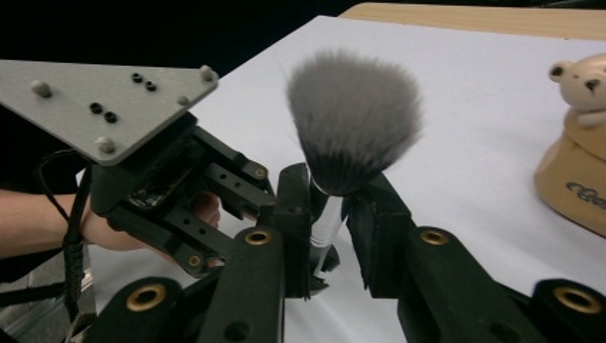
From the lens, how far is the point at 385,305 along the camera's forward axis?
0.633ft

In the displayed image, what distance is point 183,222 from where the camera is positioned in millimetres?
162

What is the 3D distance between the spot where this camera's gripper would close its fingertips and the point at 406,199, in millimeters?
148

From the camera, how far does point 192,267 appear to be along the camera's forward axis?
15.2 cm

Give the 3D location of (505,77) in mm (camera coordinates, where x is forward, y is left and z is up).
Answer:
(299, -196, 90)

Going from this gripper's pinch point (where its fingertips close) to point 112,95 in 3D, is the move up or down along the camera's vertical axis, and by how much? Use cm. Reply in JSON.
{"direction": "up", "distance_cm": 3.7}

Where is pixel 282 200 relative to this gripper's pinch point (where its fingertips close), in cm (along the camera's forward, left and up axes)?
(-3.0, 1.4, -0.1)

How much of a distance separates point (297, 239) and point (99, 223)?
185 millimetres

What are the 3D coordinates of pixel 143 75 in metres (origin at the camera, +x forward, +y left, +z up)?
(0.130, 0.067, 0.040)

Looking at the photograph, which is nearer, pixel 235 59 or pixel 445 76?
pixel 445 76

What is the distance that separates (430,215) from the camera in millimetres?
225

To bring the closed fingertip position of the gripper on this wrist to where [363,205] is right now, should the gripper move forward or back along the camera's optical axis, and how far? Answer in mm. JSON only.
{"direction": "back", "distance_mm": 29}

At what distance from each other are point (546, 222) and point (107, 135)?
0.800 ft

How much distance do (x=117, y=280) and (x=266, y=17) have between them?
2.456 feet

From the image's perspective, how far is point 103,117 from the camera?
0.118 m

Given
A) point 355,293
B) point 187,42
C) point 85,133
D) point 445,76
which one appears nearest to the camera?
point 85,133

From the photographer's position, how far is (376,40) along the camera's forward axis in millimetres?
441

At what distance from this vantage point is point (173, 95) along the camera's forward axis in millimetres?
129

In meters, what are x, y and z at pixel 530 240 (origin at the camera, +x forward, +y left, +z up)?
(0.190, -0.141, -0.043)

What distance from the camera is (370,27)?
0.477 m

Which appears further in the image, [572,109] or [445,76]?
[445,76]

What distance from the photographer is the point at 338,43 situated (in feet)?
1.566

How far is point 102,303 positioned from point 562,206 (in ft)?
1.167

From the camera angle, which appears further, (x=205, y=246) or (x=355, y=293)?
(x=355, y=293)

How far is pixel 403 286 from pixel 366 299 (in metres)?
0.137

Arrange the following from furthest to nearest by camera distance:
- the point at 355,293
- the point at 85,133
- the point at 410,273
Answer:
the point at 355,293
the point at 85,133
the point at 410,273

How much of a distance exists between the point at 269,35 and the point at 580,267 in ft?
2.770
